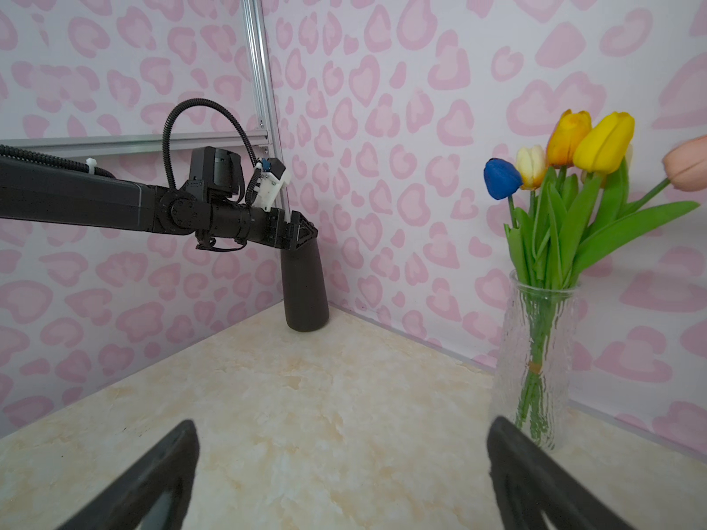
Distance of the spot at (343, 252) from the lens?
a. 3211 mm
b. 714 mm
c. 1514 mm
b

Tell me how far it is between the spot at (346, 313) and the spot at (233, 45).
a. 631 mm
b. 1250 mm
a

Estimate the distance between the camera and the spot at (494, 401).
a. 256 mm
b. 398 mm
b

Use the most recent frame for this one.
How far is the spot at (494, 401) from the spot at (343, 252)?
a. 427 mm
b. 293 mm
a

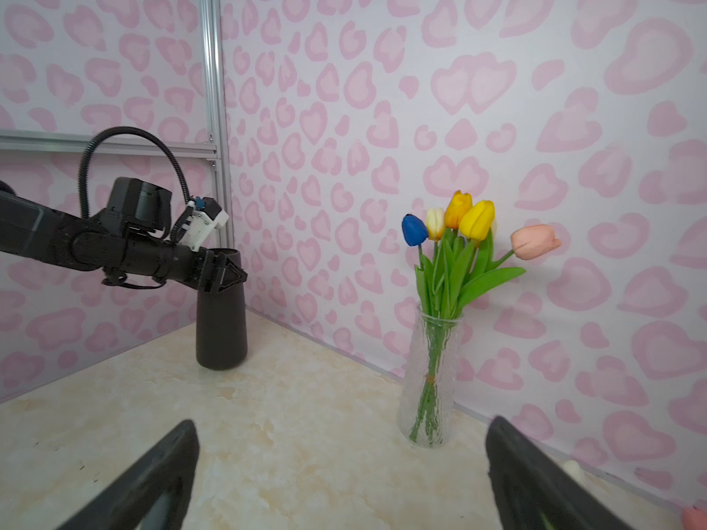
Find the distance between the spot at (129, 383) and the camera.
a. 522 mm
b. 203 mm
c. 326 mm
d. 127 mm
a

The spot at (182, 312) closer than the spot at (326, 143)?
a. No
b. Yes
a

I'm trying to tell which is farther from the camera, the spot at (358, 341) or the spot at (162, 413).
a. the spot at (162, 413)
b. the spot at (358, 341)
b

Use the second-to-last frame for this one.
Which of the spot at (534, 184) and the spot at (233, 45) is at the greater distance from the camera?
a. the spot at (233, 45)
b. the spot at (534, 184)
a

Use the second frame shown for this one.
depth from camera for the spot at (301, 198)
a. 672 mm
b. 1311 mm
a

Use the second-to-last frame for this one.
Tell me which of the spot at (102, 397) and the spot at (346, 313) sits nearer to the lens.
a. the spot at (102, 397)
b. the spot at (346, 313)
a

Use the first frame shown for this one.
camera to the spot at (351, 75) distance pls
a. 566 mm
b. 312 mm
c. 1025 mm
a

